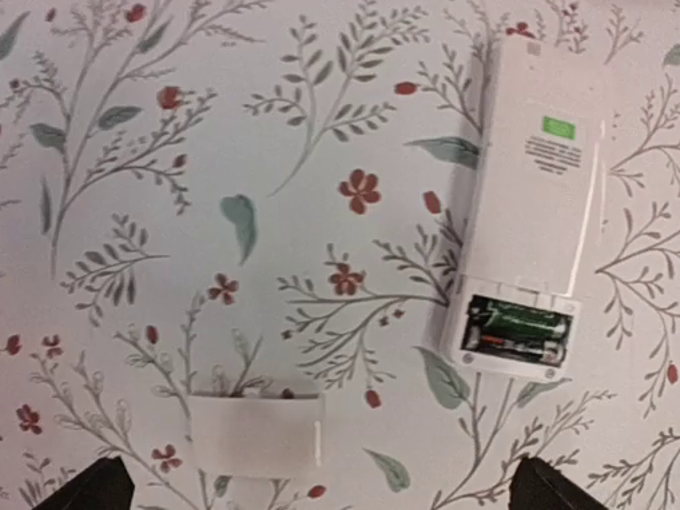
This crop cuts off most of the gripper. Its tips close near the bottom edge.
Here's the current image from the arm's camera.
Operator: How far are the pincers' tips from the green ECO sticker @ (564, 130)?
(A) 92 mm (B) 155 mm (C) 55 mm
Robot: B
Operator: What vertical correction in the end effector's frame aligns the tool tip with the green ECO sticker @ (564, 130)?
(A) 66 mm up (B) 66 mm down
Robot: A
